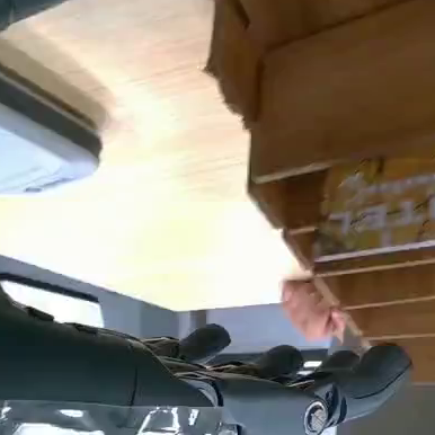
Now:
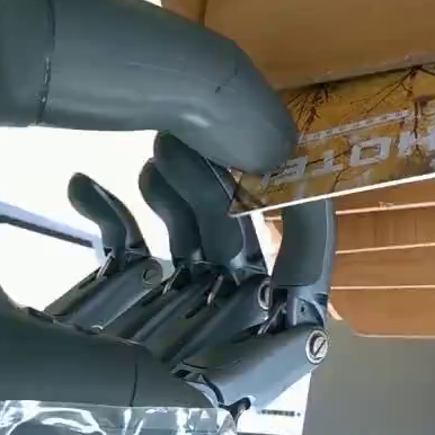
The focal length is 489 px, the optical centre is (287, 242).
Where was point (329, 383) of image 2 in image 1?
out of view
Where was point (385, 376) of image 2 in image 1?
[417, 427]
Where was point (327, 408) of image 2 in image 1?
out of view
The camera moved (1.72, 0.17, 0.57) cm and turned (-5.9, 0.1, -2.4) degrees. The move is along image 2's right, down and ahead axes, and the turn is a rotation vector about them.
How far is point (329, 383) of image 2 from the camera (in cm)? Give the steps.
Match in image 1: out of view, so can't triangulate
Depth by eye ≈ 38.7 cm
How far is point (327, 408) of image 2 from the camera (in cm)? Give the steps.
Match in image 1: out of view, so can't triangulate
Depth by eye ≈ 37.9 cm
